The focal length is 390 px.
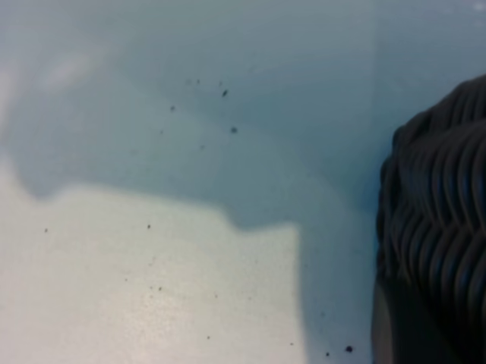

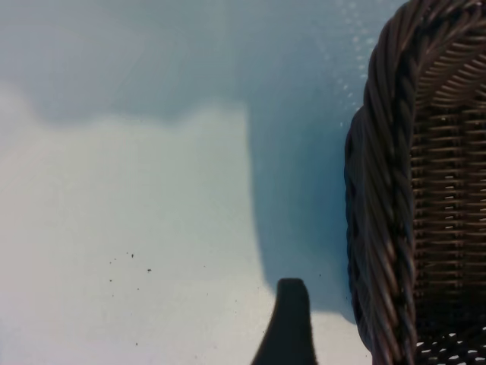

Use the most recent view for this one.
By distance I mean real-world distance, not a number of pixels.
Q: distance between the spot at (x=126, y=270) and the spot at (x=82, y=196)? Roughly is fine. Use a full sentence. The segment joining the spot at (x=126, y=270) and the spot at (x=82, y=196) has a length of 1 inch.
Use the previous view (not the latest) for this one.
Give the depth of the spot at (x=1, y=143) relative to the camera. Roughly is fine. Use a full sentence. The spot at (x=1, y=143) lies at roughly 5 inches from the camera.
